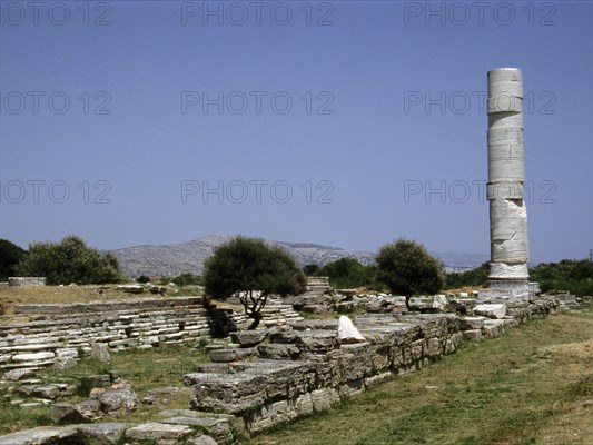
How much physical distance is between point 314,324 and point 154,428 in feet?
20.8

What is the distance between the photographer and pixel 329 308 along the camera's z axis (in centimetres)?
2981

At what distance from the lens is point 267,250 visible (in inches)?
943

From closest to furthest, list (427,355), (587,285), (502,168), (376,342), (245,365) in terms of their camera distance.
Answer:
(245,365), (376,342), (427,355), (502,168), (587,285)

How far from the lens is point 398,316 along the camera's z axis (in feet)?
52.8

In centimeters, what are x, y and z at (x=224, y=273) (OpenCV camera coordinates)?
(-226, 158, 2319)

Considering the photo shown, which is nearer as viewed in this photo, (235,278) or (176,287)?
(235,278)

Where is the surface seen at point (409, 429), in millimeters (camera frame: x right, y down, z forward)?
(1293, 2366, 8480)

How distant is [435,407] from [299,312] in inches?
787

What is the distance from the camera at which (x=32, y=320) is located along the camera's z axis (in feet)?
63.0

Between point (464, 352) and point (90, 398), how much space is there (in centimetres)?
814

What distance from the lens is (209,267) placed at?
2352 cm

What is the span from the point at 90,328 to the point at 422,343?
976cm

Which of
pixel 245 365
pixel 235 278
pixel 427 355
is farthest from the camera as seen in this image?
pixel 235 278

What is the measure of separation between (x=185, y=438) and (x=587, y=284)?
111 ft

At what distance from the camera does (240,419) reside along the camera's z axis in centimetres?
824

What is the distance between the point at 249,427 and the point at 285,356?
2.26 meters

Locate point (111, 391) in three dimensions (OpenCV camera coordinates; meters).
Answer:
(-2.66, 2.43, 10.69)

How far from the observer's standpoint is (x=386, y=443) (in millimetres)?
7906

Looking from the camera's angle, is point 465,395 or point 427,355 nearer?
point 465,395

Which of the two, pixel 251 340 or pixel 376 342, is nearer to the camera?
pixel 376 342

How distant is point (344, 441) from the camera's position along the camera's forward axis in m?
8.10

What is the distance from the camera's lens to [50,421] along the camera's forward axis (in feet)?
32.5
